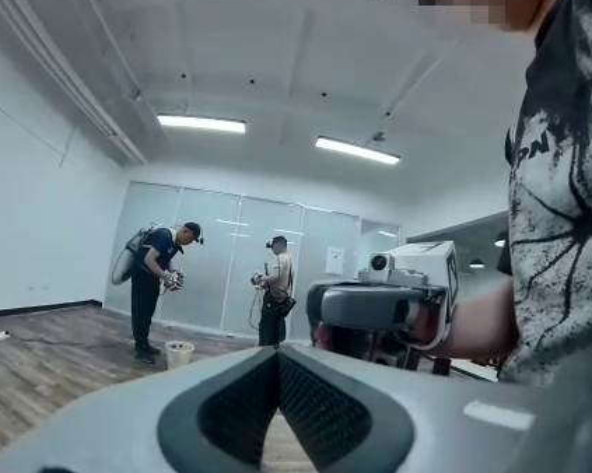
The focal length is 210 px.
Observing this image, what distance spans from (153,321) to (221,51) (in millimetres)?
4275

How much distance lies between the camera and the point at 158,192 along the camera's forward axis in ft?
10.797

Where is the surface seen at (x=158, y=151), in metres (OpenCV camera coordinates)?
(-2.583, -1.663, 3.392)

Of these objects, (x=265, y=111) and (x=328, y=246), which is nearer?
(x=265, y=111)

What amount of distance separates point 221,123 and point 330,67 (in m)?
1.645

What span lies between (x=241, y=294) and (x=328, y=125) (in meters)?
3.195

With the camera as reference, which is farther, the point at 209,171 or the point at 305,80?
the point at 209,171

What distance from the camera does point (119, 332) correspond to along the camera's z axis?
203.2 cm

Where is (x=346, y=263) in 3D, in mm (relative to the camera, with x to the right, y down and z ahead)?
(915, 489, 3777)

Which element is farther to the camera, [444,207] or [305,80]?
[444,207]

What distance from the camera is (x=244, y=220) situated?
3537 millimetres

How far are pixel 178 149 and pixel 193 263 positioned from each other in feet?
7.266

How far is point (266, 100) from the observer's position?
9.354ft

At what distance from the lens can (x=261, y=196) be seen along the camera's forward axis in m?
3.651

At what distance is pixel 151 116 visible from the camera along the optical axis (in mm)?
2947

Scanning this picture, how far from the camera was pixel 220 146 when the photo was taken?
364.0cm

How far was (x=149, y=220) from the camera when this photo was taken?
317.6 centimetres

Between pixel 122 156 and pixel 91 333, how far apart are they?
3148 millimetres

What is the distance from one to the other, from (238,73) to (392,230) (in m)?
3.914

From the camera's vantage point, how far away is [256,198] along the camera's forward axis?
142.94 inches

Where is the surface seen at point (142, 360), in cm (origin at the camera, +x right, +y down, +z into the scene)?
(-152.8, 125.9, 159.6)
